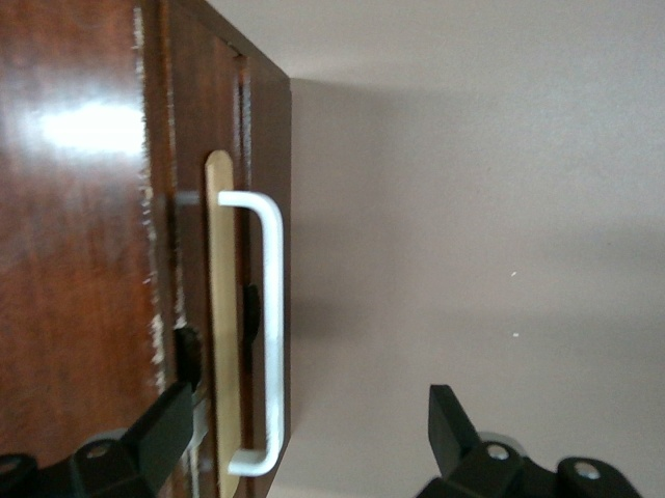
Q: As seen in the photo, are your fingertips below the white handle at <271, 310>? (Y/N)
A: Y.
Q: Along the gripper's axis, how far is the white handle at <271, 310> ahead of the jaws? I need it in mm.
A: The white handle at <271, 310>: 54 mm.
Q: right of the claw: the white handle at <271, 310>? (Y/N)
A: N
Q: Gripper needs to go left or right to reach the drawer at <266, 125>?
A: Left, judging by the image.
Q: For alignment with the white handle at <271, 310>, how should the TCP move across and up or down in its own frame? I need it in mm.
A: It's 24 mm left and 27 mm up in the gripper's frame.
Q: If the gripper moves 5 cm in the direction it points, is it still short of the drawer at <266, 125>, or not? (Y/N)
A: Y
